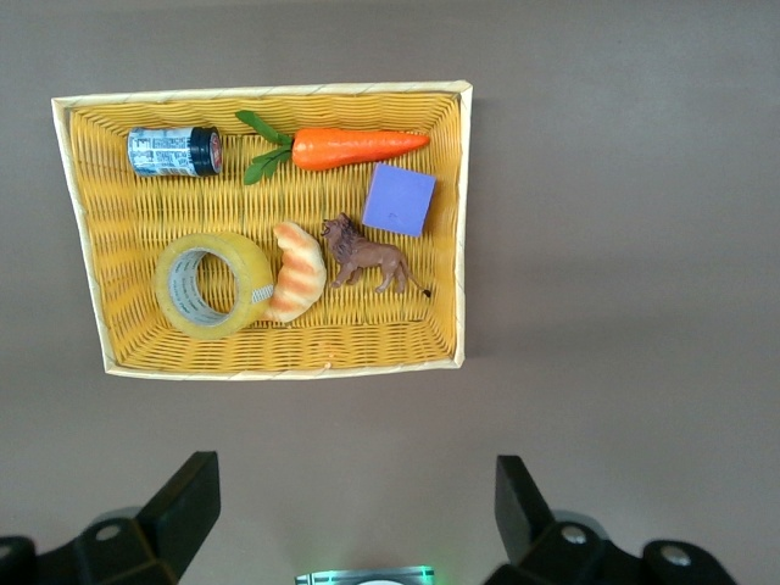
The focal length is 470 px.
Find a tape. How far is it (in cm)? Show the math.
Position in the image: (185, 307)
Endpoints: (155, 289), (272, 283)
Size in pixels = sqrt((272 - 155)**2 + (289 - 283)**2) = 117 px
Real size ~ 12.0 cm
Distance = focal length * real size / size in pixels = 470 * 12.0 / 117 = 48.2 cm
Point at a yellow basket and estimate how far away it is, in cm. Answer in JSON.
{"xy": [358, 332], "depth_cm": 55.1}
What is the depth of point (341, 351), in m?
0.529
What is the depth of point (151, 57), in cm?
48.4
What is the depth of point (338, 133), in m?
0.479
